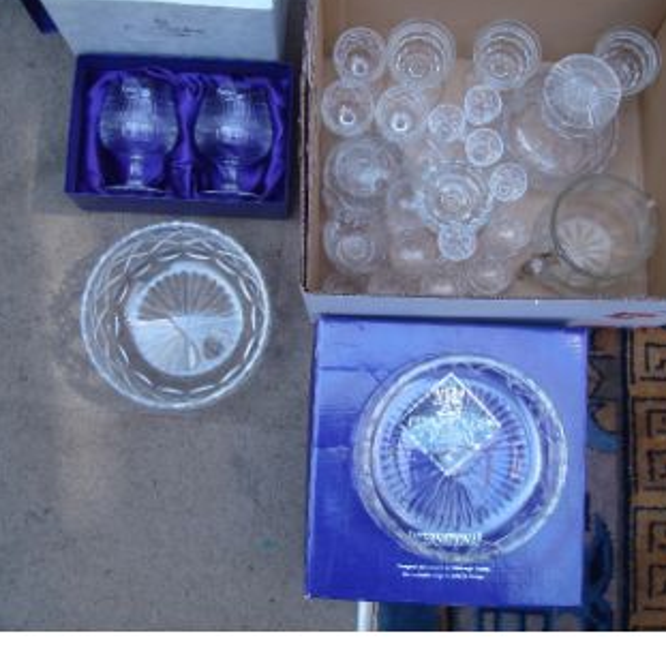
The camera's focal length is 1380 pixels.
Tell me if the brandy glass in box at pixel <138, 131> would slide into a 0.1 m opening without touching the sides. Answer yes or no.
yes
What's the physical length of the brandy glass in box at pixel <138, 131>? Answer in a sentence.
Along its longest axis, the brandy glass in box at pixel <138, 131> measures 0.12 m.
